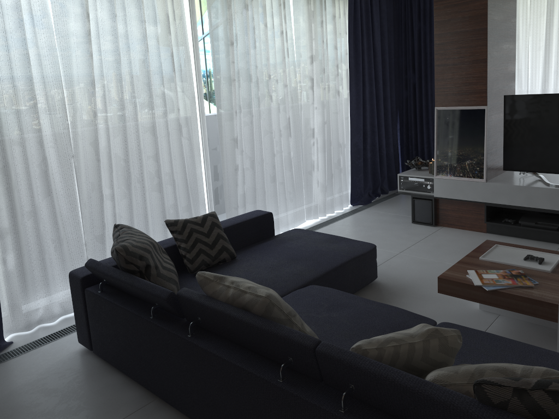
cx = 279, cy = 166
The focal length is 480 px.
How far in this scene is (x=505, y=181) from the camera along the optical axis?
4452 mm

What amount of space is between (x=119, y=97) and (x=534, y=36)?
451 cm

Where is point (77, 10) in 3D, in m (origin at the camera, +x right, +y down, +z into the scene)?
(-1.40, -1.08, 3.33)

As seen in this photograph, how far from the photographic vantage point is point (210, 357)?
202cm

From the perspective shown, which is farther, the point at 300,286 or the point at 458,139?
the point at 458,139

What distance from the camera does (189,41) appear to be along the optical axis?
13.6 feet

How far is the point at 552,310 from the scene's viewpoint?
244cm

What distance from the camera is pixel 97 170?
346 cm

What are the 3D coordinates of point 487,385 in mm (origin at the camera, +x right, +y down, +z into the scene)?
(571, 604, 1325)

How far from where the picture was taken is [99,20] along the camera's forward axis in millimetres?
3479

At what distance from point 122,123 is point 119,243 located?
121cm

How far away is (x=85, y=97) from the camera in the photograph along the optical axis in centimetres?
341

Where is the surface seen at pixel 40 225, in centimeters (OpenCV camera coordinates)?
(-160, 40, 323)

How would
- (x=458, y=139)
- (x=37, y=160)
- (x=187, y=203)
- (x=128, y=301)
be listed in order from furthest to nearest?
1. (x=458, y=139)
2. (x=187, y=203)
3. (x=37, y=160)
4. (x=128, y=301)

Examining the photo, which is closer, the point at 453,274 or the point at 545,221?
the point at 453,274

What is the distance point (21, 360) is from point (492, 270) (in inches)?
112

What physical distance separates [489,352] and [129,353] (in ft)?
5.76

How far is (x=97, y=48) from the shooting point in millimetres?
3442

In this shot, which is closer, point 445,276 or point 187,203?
point 445,276

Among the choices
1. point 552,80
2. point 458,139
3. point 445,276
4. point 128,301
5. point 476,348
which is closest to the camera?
point 476,348

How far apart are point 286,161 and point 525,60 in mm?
2994

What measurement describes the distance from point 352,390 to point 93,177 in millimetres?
2533

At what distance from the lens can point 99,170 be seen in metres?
3.46
